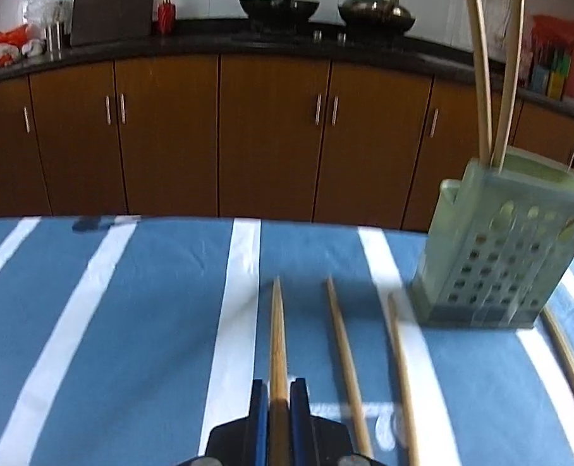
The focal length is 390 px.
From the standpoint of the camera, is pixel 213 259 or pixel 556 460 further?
pixel 213 259

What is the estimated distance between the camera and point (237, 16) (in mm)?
1580

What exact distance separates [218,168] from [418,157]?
2.443 ft

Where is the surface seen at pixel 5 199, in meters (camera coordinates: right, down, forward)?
(-1.235, -0.205, 1.392)

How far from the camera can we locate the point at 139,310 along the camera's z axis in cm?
27.7

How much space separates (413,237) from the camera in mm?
407

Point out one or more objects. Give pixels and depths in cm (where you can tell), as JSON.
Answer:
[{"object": "blue striped tablecloth", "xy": [89, 366], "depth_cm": 22.6}, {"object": "wooden chopstick", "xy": [278, 341]}, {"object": "green perforated utensil holder", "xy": [501, 257], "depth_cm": 25.6}]

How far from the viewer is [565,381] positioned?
244mm

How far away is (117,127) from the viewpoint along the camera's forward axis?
128.7 cm

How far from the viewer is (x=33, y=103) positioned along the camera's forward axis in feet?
3.929

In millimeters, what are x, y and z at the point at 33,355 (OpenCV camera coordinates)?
(-182, 81, 225)

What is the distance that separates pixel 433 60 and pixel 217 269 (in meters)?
1.502

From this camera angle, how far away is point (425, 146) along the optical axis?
1.376 metres

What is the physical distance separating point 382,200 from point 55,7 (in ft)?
5.855

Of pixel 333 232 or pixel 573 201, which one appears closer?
pixel 573 201

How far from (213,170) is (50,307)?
1176mm

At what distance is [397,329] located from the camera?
280 millimetres
